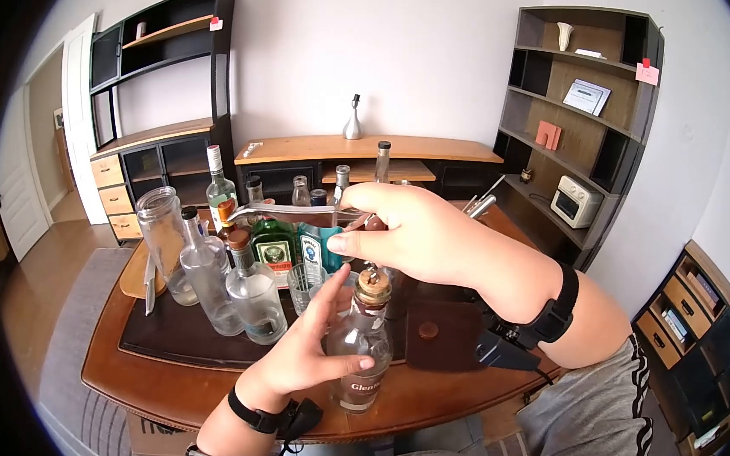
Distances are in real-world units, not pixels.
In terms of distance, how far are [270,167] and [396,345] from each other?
1.306m

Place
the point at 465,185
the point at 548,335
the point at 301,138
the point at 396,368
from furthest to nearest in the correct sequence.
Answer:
the point at 465,185 → the point at 301,138 → the point at 396,368 → the point at 548,335

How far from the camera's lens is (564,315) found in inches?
6.31

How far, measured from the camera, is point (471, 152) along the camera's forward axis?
1.880 meters

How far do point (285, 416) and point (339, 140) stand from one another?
1.737 m

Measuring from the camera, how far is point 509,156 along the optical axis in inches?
76.81

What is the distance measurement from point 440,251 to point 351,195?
75 millimetres

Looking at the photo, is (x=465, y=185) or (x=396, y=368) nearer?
(x=396, y=368)

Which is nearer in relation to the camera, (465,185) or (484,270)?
(484,270)

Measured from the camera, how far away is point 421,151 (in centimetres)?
186.2

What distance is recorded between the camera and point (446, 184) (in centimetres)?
181.0

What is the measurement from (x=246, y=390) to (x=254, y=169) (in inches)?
55.62

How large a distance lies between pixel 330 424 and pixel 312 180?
4.590ft

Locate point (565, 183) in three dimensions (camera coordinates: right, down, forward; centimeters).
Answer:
(137.7, -30.6, 140.5)

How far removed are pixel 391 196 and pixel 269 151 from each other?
4.944 feet

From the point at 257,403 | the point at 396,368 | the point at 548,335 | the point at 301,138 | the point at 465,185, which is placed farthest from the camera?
the point at 465,185

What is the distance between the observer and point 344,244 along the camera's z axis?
19.1 cm

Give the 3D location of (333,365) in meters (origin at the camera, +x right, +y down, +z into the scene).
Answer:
(-0.032, 0.130, 0.224)

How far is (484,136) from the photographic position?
2081 millimetres

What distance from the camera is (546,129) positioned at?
1.537 meters

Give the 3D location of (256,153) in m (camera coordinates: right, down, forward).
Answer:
(-0.668, -0.447, 1.457)

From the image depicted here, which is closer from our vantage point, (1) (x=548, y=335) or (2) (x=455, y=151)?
(1) (x=548, y=335)

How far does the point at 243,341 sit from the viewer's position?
0.455 m
